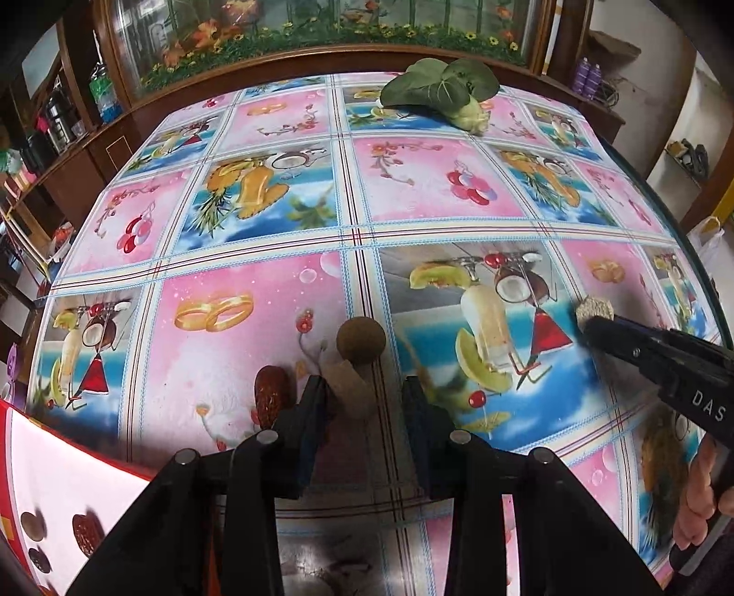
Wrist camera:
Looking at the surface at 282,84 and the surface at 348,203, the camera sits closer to the surface at 348,203.
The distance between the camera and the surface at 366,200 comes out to 19 cm.
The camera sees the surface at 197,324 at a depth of 14 cm.
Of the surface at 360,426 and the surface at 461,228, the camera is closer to the surface at 360,426.
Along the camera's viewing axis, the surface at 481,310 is 15 cm out.
